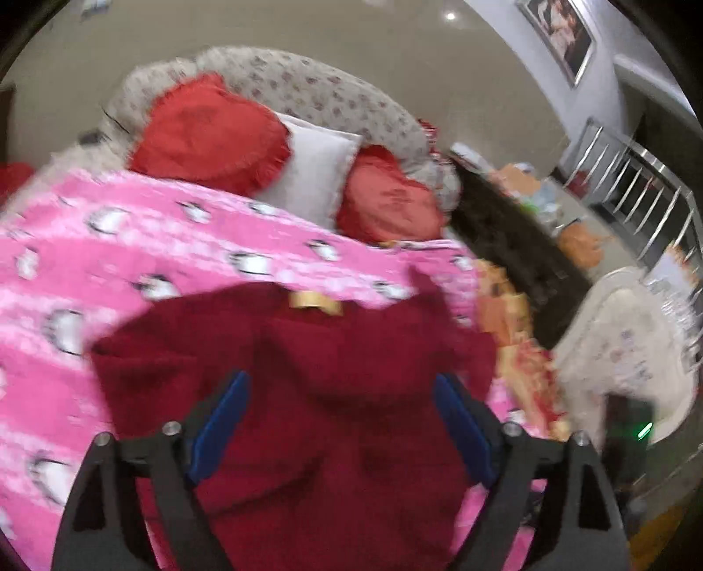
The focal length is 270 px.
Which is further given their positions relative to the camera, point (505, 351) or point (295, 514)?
point (505, 351)

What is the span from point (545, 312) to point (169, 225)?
113.9 centimetres

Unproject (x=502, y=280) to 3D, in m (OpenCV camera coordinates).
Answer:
(0.356, -0.044, 0.513)

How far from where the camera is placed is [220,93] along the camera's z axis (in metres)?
0.471

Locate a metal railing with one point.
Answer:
(636, 185)

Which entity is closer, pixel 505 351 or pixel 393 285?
pixel 393 285

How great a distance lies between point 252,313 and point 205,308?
0.044 m

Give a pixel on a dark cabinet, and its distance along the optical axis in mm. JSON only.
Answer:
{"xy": [519, 263], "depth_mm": 929}

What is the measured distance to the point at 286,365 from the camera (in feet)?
0.720

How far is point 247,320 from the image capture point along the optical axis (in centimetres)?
22.4

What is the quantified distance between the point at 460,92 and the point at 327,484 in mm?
1522

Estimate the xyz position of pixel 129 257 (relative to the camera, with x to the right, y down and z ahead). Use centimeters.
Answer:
(-21.1, -4.3, 20.8)

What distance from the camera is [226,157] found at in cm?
48.0

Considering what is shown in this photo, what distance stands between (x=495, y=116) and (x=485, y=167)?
400 millimetres

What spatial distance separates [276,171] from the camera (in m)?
0.547

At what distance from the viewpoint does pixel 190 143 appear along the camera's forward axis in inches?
17.75

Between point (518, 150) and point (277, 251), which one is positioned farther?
point (518, 150)

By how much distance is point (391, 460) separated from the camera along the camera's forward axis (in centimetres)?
20.9

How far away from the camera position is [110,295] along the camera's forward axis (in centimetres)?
18.1
